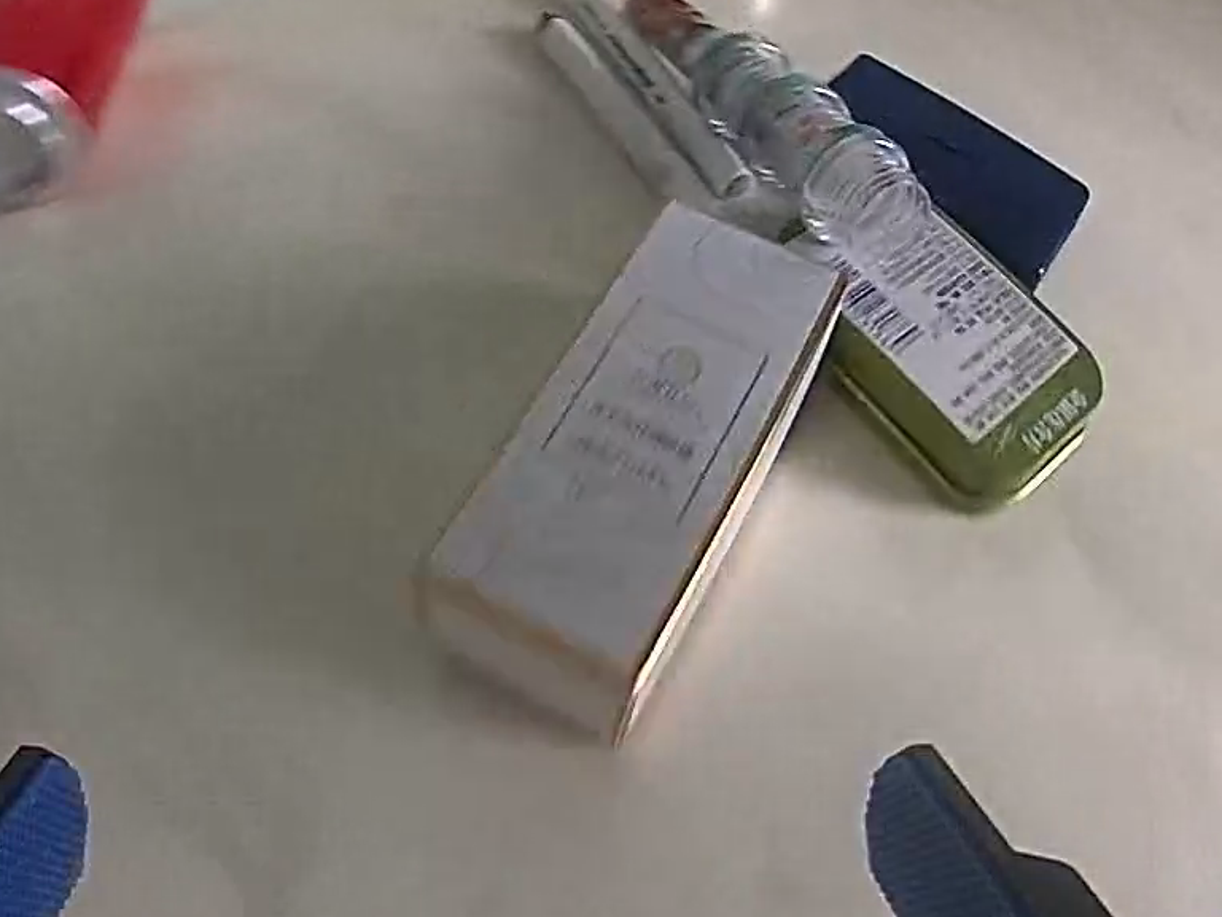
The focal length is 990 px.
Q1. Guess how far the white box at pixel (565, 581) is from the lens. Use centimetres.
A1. 19.3 cm

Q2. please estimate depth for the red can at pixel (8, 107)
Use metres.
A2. 0.262 m

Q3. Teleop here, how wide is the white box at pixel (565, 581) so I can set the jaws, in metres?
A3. 0.050 m

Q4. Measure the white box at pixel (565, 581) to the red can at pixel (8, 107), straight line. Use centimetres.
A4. 23.0 cm

